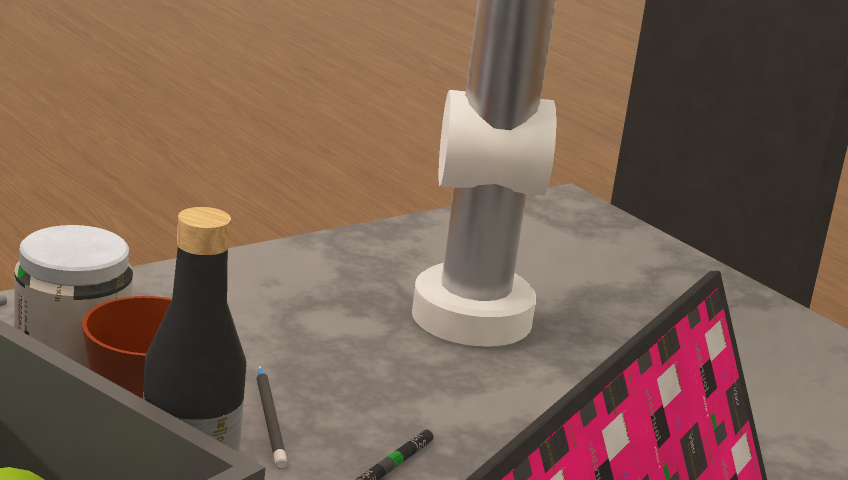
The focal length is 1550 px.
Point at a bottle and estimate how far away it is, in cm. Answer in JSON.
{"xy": [199, 335], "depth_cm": 89.5}
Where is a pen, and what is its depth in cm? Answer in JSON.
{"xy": [271, 420], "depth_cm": 112.2}
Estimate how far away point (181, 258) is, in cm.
88.7
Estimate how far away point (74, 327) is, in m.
1.11
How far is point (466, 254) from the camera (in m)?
1.27
